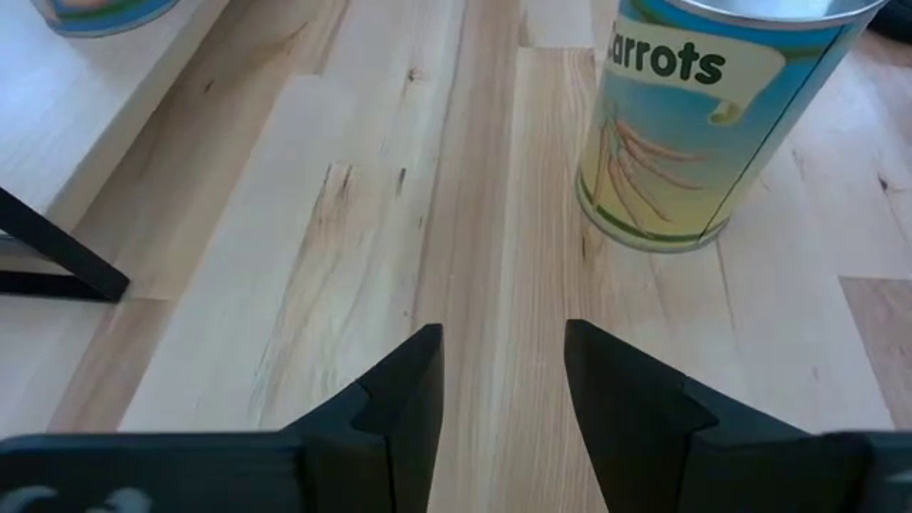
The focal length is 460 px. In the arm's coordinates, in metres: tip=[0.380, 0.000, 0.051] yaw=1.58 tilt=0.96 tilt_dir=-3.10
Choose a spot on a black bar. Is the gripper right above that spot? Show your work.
Black bar: pixel (96, 284)
Where the gripper would land: (498, 417)
Gap right in the image ≈ -0.156 m
Gap up in the image ≈ 0.049 m
Image right, in the arm's axes = (cos(yaw), sin(yaw)) = (cos(1.58), sin(1.58)) = (-0.009, 1.000)
Image up, in the arm's axes = (-sin(yaw), cos(yaw)) = (-1.000, -0.009)
Move = gap right × image right + gap up × image up = -0.156 × (-0.009, 1.000) + 0.049 × (-1.000, -0.009) = (-0.048, -0.156) m
New position = tip + move = (0.380, 0.000) + (-0.048, -0.156) = (0.332, -0.156) m
Length of the move = √((-0.048)² + (-0.156)²) = 0.163 m
Lined up (within 0.02 m)? 0.163 ≥ 0.02, so no
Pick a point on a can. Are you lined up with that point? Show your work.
Can: pixel (720, 64)
Where the gripper would land: (498, 417)
Gap right in the image ≈ 0.061 m
Gap up in the image ≈ 0.066 m
Image right, in the arm's axes = (cos(yaw), sin(yaw)) = (cos(1.58), sin(1.58)) = (-0.009, 1.000)
Image up, in the arm's axes = (-sin(yaw), cos(yaw)) = (-1.000, -0.009)
Move = gap right × image right + gap up × image up = 0.061 × (-0.009, 1.000) + 0.066 × (-1.000, -0.009) = (-0.067, 0.060) m
New position = tip + move = (0.380, 0.000) + (-0.067, 0.060) = (0.313, 0.060) m
Length of the move = √((-0.067)² + 0.060²) = 0.090 m
Lined up (within 0.02 m)? 0.090 ≥ 0.02, so no
